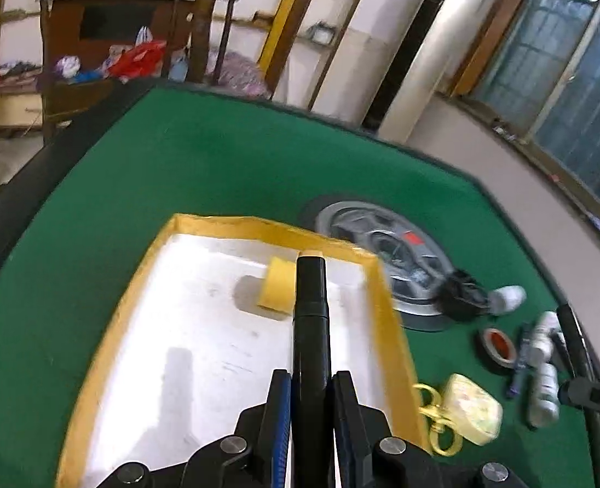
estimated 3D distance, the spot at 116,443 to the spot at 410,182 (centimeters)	60
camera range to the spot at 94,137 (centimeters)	38
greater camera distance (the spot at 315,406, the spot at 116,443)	spot at 116,443
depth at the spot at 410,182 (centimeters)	60
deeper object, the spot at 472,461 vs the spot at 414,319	spot at 414,319
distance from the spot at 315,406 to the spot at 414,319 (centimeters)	24
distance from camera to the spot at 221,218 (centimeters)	27
